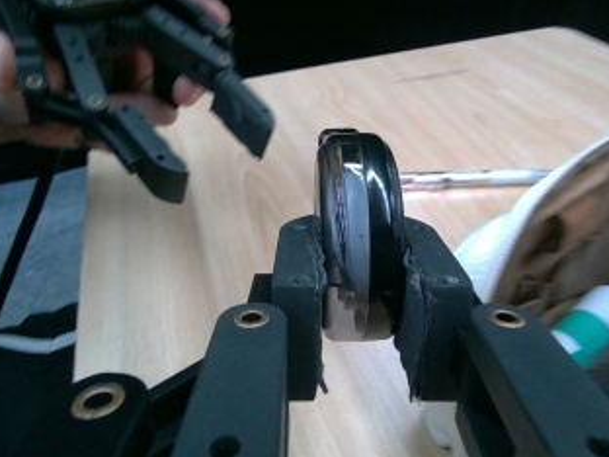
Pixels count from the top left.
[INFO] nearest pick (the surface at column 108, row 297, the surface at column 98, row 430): surface at column 98, row 430
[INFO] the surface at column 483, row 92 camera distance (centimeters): 42.7
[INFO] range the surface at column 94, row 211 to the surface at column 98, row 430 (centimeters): 30.4
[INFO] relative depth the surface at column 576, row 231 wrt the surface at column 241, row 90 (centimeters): -3.7
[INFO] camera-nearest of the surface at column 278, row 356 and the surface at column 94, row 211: surface at column 278, row 356
